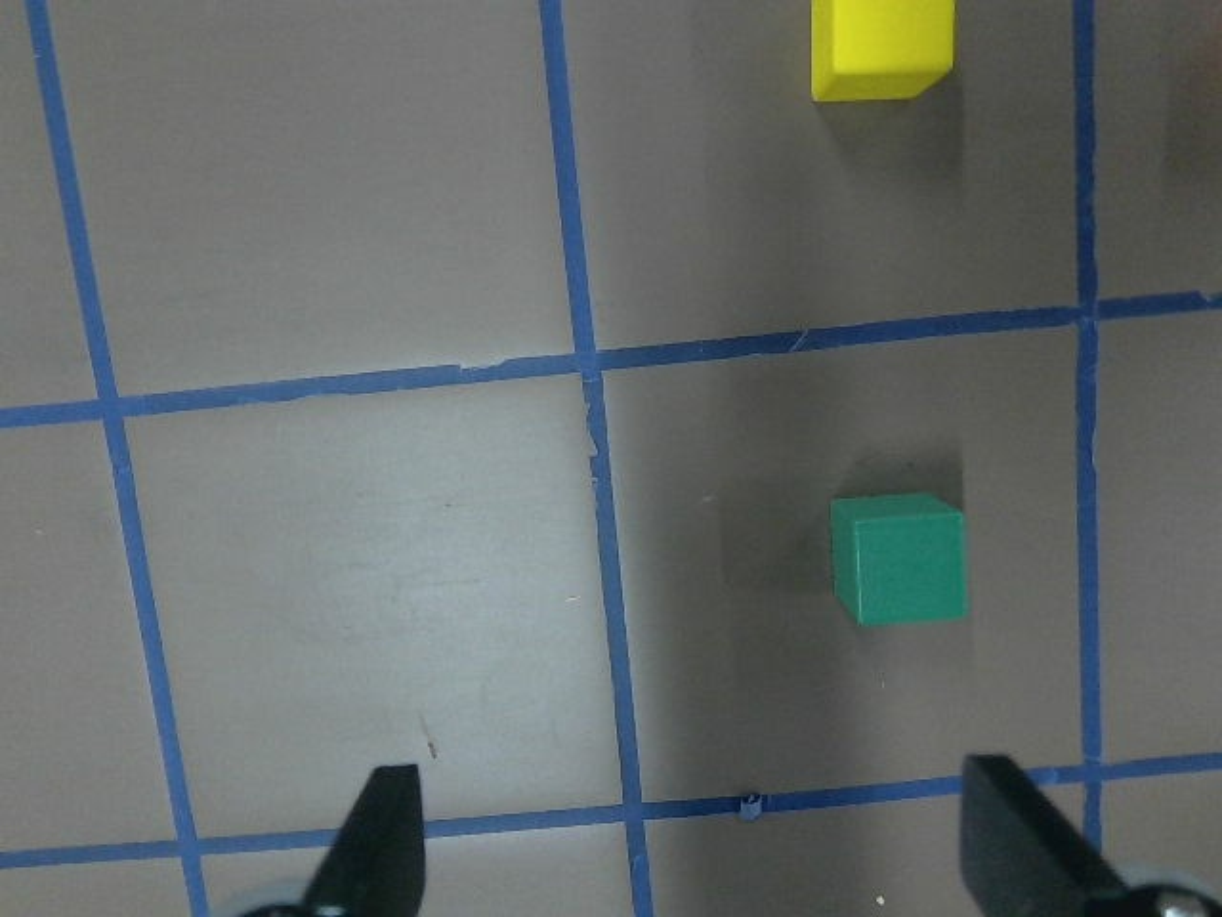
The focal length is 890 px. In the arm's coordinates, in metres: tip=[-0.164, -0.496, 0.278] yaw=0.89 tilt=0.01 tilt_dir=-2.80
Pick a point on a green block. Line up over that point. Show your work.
Green block: pixel (898, 545)
Spot straight below the gripper: (650, 515)
Gap right in the picture ≈ 0.109 m
Gap up in the picture ≈ -0.008 m
Picture right, in the arm's axes = (cos(yaw), sin(yaw)) = (cos(0.89), sin(0.89)) = (0.629, 0.777)
Picture up, in the arm's axes = (-sin(yaw), cos(yaw)) = (-0.777, 0.629)
Move = gap right × picture right + gap up × picture up = 0.109 × (0.629, 0.777) + (-0.008) × (-0.777, 0.629) = (0.075, 0.080) m
Target = tip + move = (-0.164, -0.496) + (0.075, 0.080) = (-0.089, -0.416) m
Distance to move = √(0.075² + 0.080²) = 0.110 m
Lined up to begin with (within 0.02 m)? 0.110 ≥ 0.02, so no
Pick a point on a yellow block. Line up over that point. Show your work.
Yellow block: pixel (875, 48)
Spot straight below the gripper: (650, 515)
Gap right in the picture ≈ 0.096 m
Gap up in the picture ≈ 0.201 m
Picture right, in the arm's axes = (cos(yaw), sin(yaw)) = (cos(0.89), sin(0.89)) = (0.629, 0.777)
Picture up, in the arm's axes = (-sin(yaw), cos(yaw)) = (-0.777, 0.629)
Move = gap right × picture right + gap up × picture up = 0.096 × (0.629, 0.777) + 0.201 × (-0.777, 0.629) = (-0.096, 0.201) m
Target = tip + move = (-0.164, -0.496) + (-0.096, 0.201) = (-0.260, -0.295) m
Distance to move = √((-0.096)² + 0.201²) = 0.223 m
Lined up to begin with (within 0.02 m)? 0.223 ≥ 0.02, so no
